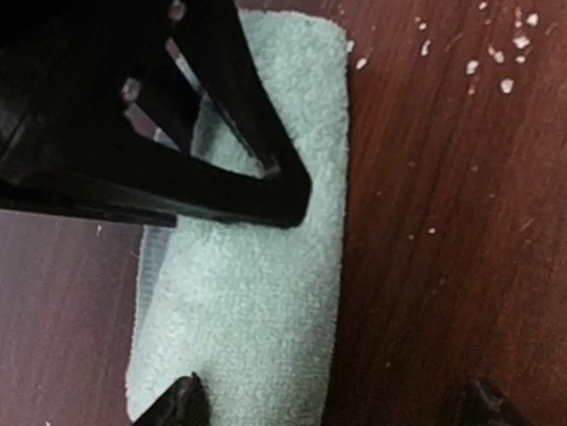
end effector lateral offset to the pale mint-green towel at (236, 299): 2.3cm left
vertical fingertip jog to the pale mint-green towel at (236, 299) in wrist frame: 1.0cm up
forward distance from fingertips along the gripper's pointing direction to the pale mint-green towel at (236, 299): 2.3cm
